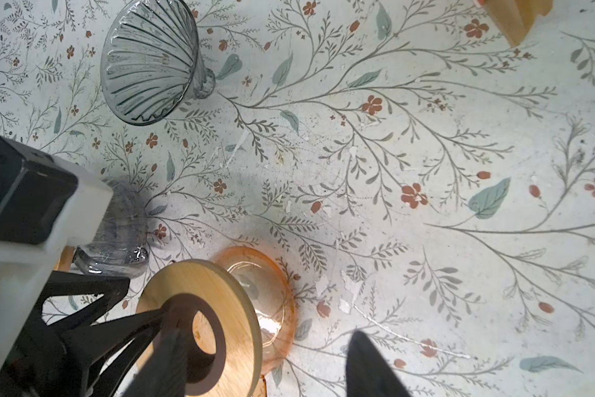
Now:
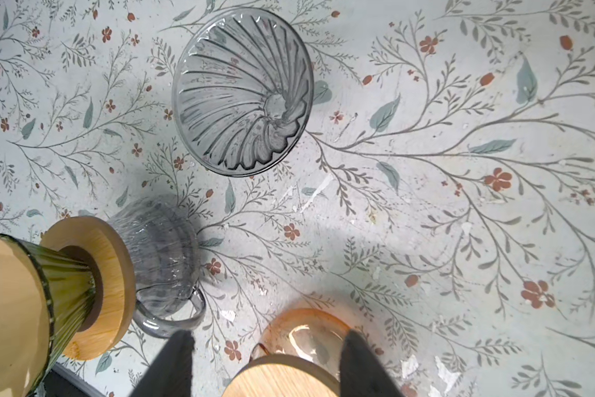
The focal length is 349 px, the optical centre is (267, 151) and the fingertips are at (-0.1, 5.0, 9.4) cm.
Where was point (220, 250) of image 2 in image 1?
[165, 216]
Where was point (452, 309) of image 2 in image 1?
[350, 225]
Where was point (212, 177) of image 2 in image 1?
[155, 153]
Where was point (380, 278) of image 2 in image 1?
[292, 210]
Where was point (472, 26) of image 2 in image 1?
out of view
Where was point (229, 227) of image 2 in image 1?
[171, 194]
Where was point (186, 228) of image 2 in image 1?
[137, 202]
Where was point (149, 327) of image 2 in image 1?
[91, 272]
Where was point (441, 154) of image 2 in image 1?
[328, 93]
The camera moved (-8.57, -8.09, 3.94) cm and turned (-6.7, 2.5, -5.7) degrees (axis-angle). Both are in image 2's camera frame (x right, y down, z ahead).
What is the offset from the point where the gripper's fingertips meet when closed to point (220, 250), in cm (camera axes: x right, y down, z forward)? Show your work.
In image 1: (165, 216)
Lens distortion: small
With the camera's turn undone = (165, 216) rotated by (6.7, -2.5, 5.7) degrees = (146, 164)
Disparity in y = 164 - 250 = -86 px
Pixels from centre = 164 - 151 = 13 px
Depth = (focal length * move down - pixels from centre * move ahead) / disparity = (349 * (-8.09) - 13 * 3.94) / (-86) = (-2823.41 - 51.22) / (-86) = -2874.63 / (-86) = 33.4 cm
Right of the camera: about -4.4 cm
Down from the camera: about 8.9 cm
From the fingertips = (right, down, depth) - fingertips = (-4.4, 8.9, 33.4) - (-0.1, 5.0, 9.4) = (-4.3, 3.9, 24.0) cm
Is that point where the fingertips would close? no
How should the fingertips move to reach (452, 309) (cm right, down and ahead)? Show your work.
In image 1: (350, 225)
Lens distortion: small
With the camera's turn undone = (350, 225) rotated by (6.7, -2.5, 5.7) degrees = (327, 190)
Disparity in x = 327 - 452 = -125 px
Pixels from centre = 327 - 267 = 60 px
Depth = (focal length * move right - pixels from centre * move ahead) / disparity = (349 * (-8.57) - 60 * 3.94) / (-125) = (-2990.93 - 236.4) / (-125) = -3227.33 / (-125) = 25.8 cm
Right of the camera: about 13.8 cm
Down from the camera: about 11.0 cm
From the fingertips = (right, down, depth) - fingertips = (13.8, 11.0, 25.8) - (-0.1, 5.0, 9.4) = (13.9, 6.0, 16.4) cm
Is that point where the fingertips would close? no
